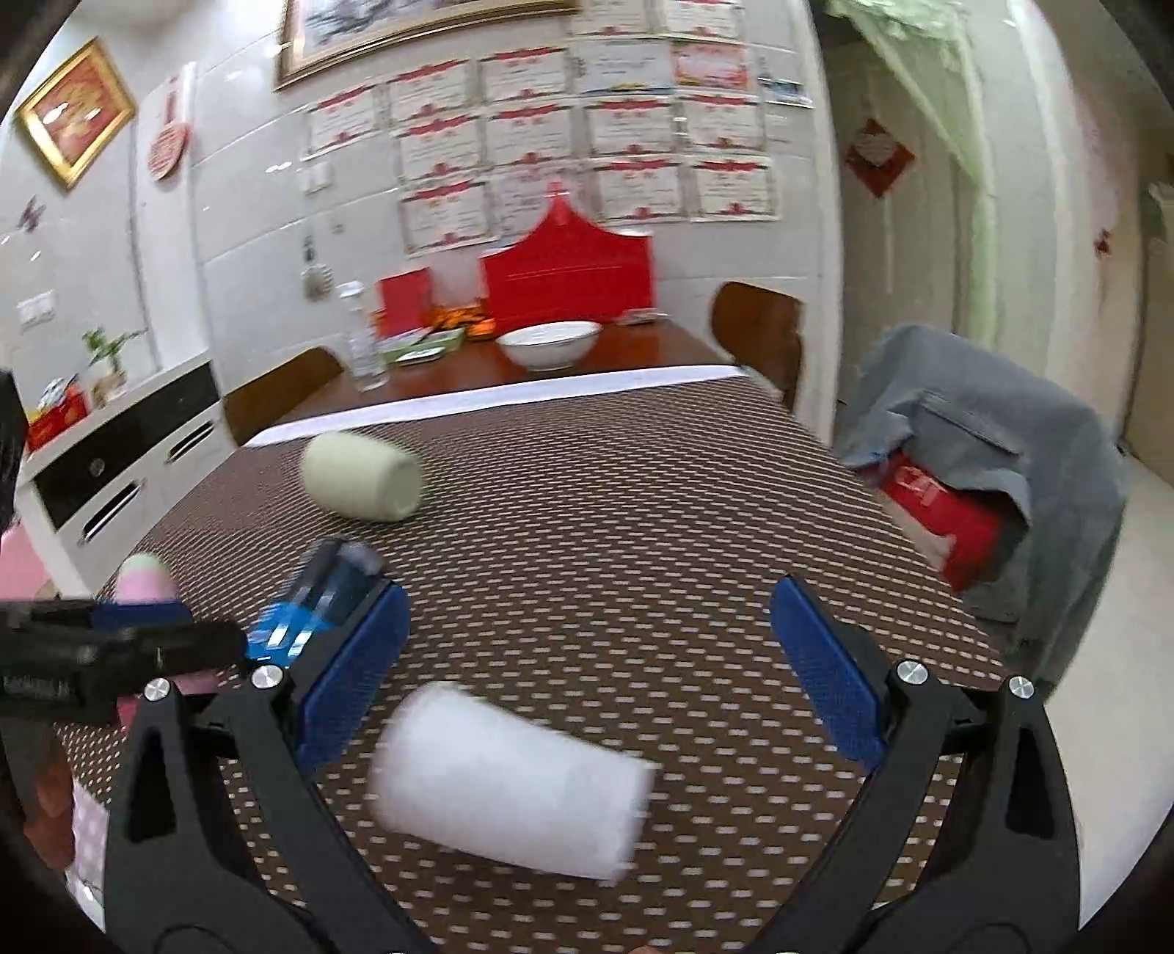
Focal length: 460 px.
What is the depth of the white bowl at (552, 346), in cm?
77.2
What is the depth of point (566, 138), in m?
1.039
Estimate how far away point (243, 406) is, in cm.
73.5
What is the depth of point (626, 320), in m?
1.043
